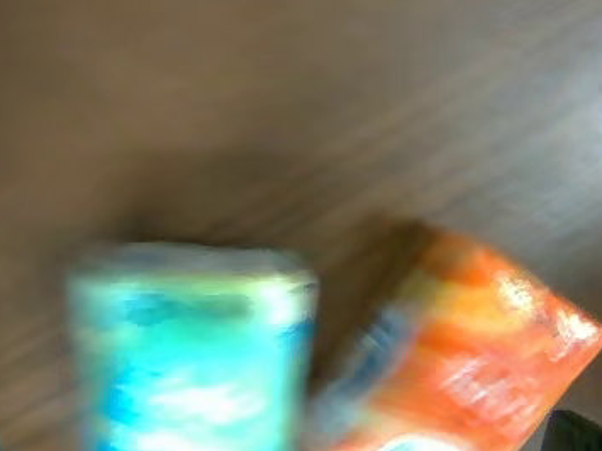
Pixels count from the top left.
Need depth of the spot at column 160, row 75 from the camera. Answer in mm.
Depth: 152 millimetres.
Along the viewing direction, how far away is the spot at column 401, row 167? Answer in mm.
Looks like 168 millimetres.
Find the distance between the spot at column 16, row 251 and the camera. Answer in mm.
About 156 millimetres from the camera.
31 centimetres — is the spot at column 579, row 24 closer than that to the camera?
yes
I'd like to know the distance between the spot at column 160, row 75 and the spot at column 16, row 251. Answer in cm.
The distance is about 6.6 centimetres.
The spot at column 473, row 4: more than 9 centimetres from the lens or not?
yes
